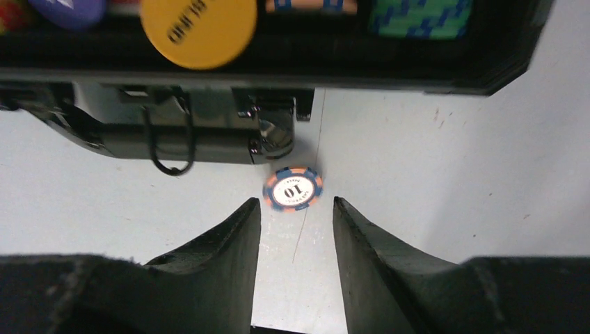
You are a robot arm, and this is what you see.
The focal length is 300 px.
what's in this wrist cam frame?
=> A poker chip lies on a pale surface between two dark gripper fingers, next to a black case or tray holding colourful round items.
Judging from the image, how far is the spot at (108, 103) from the spot at (575, 150)? [meters] Return JSON.
=> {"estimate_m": 0.290}
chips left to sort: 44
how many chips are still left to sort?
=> There are 44 chips left to sort.
Let me check the distance from the spot at (172, 142) to the point near (104, 142). [meters] Return JSON.
=> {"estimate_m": 0.042}
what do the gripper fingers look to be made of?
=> Black plastic or rubber, by the look
The point near (104, 142) — depth? [meters] Return JSON.
=> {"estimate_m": 0.174}
